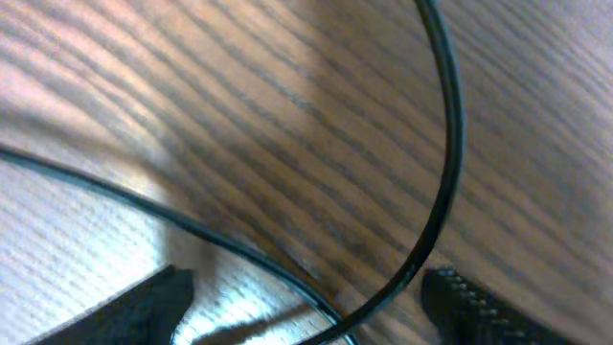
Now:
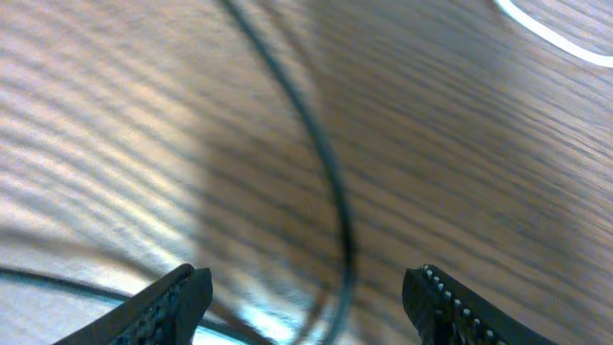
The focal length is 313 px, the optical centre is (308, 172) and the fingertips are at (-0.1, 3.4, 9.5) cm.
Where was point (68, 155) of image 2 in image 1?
[110, 42]
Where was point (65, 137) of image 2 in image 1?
[109, 19]
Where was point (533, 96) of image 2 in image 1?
out of view
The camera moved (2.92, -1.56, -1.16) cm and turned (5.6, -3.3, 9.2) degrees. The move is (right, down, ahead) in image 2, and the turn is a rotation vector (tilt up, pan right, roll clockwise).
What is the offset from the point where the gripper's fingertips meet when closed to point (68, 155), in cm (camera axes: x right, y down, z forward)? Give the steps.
In image 1: (110, 42)
Lens distortion: small
Corrected for the turn = (110, 42) rotated by (-5.6, 3.3, -9.2) degrees = (125, 110)
Disparity in x = 125 - 68 = 57 px
Pixels from centre = 125 - 308 = -183 px
Depth = (focal length * move right - pixels from centre * move ahead) / disparity = (313 * 2.92 - (-183) * (-1.16)) / 57 = (913.96 - 212.28) / 57 = 701.68 / 57 = 12.3 cm
Right of the camera: about -9.6 cm
Down from the camera: about -0.7 cm
Offset = (right, down, depth) - fingertips = (-9.6, -0.7, 12.3) - (-0.1, 3.4, 9.5) = (-9.5, -4.1, 2.8) cm
Between the fingers? no
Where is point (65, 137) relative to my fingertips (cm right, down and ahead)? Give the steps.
In image 1: (109, 19)
Lens distortion: small
Corrected for the turn = (109, 19) rotated by (-5.6, 3.3, -9.2) degrees = (122, 89)
Disparity in x = 122 - 65 = 57 px
Pixels from centre = 122 - 308 = -186 px
Depth = (focal length * move right - pixels from centre * move ahead) / disparity = (313 * 2.92 - (-186) * (-1.16)) / 57 = (913.96 - 215.76) / 57 = 698.2 / 57 = 12.2 cm
Right of the camera = (x - centre x) * depth / focal length = (65 - 308) * 12.2 / 313 = -9.5 cm
Down from the camera = (y - centre y) * depth / focal length = (137 - 172) * 12.2 / 313 = -1.4 cm
Offset = (right, down, depth) - fingertips = (-9.5, -1.4, 12.2) - (-0.1, 3.4, 9.5) = (-9.4, -4.8, 2.7) cm
Between the fingers? no
